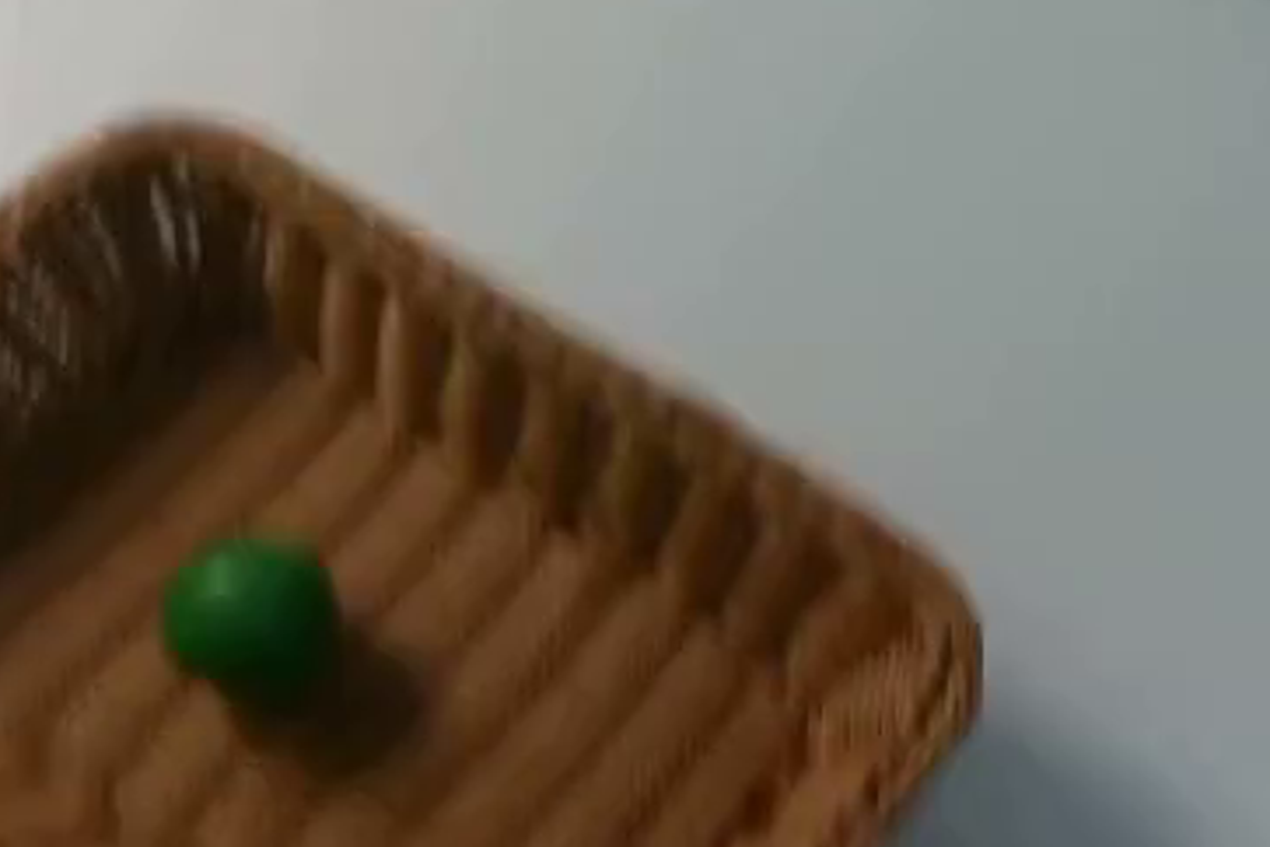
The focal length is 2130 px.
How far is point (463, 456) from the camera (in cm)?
54.5
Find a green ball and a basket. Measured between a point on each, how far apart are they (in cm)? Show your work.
Green ball: at (253, 614), depth ~ 48.5 cm
Basket: at (648, 691), depth ~ 52.2 cm
Gap in the image plane ~ 8.9 cm
Depth gap = 52.2 - 48.5 = 3.7 cm
Distance = sqrt(gap in the image plane**2 + depth gap**2) = sqrt(8.9**2 + 3.7**2) = 9.6 cm
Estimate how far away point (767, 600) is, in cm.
51.2
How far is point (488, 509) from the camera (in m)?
0.546
